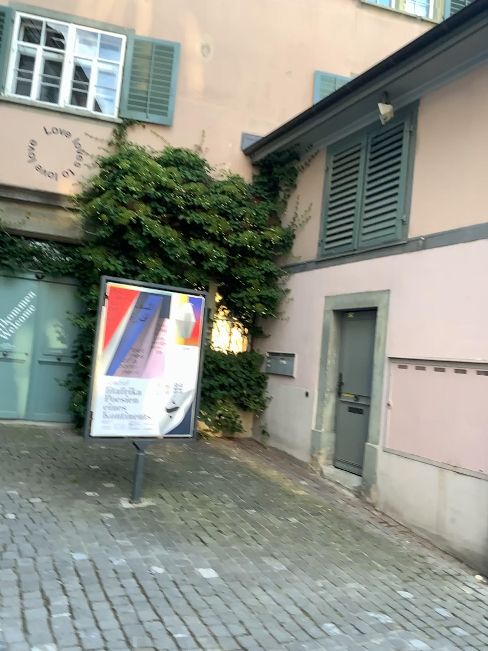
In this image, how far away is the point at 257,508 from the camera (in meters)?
4.91

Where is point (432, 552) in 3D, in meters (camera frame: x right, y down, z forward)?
(1.61, 1.99, 4.61)

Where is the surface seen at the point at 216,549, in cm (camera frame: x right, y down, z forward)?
(-19, 165, 387)

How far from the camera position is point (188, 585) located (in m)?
3.27

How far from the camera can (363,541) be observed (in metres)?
4.55

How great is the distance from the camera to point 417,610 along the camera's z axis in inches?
138

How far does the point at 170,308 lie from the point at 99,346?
0.75 meters

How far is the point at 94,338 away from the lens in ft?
15.2

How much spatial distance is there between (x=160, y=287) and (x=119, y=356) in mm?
740

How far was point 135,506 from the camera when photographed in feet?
14.5

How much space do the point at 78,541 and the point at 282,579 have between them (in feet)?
4.54

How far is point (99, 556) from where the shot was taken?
345 cm

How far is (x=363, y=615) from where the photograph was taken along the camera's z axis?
10.8 ft

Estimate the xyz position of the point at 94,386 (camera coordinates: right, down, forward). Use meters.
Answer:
(-1.26, 0.58, 4.59)

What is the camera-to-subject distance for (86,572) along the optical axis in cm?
323
